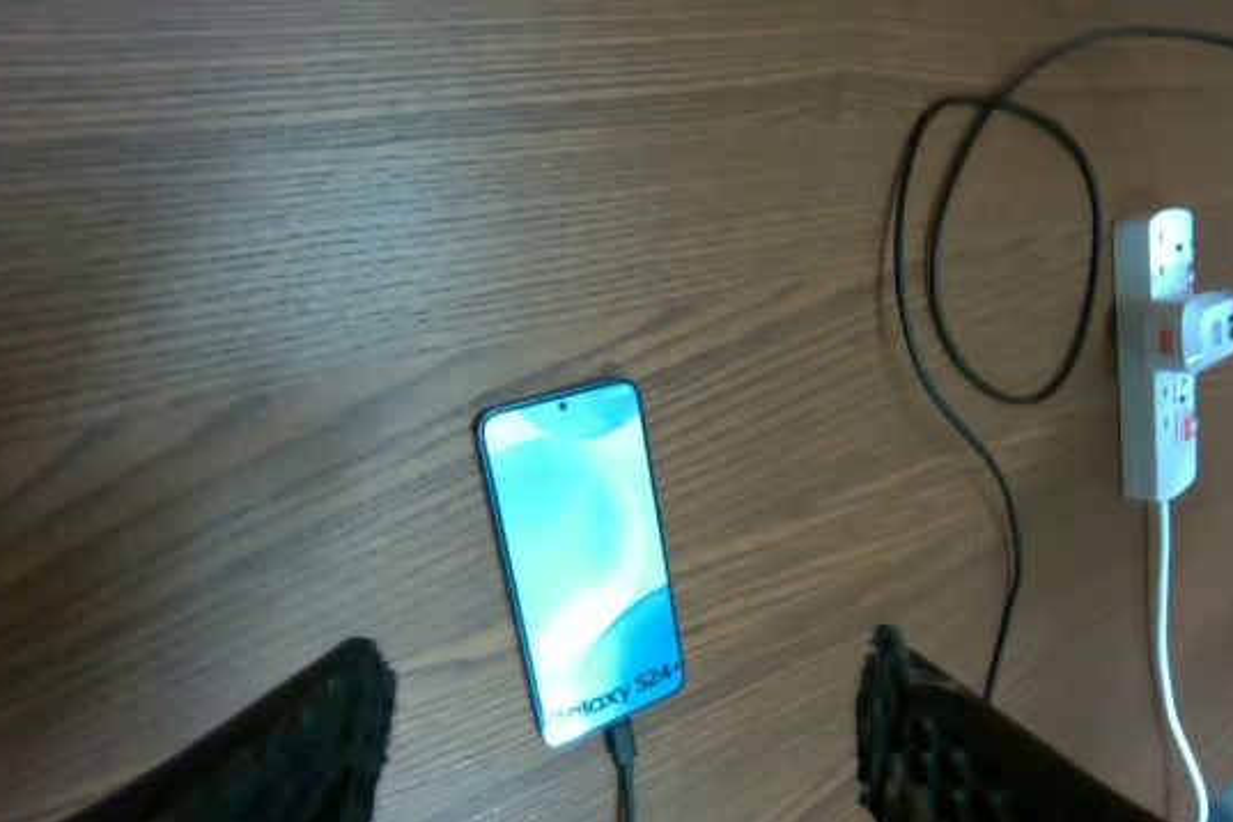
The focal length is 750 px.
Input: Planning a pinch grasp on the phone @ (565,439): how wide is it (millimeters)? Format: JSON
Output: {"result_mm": 75}
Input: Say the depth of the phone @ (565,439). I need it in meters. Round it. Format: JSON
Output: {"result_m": 0.32}
